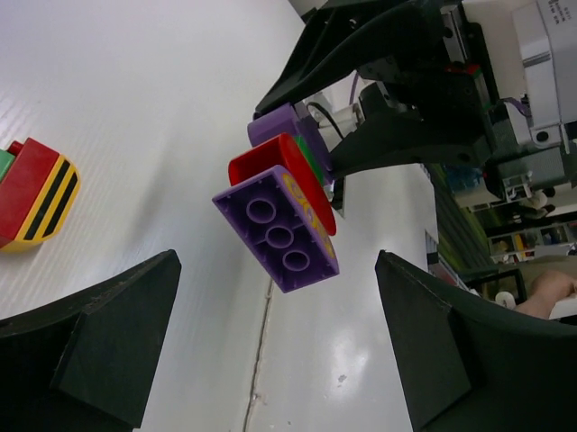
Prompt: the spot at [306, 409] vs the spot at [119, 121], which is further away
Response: The spot at [306, 409].

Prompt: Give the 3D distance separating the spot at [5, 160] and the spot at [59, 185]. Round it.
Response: About 3 centimeters.

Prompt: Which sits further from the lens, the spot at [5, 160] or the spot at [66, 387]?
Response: The spot at [5, 160].

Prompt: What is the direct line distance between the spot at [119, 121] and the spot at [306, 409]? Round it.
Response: About 35 centimeters.

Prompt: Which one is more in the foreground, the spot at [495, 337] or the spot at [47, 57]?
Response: The spot at [495, 337].

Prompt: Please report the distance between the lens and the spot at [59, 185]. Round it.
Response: About 22 centimeters.

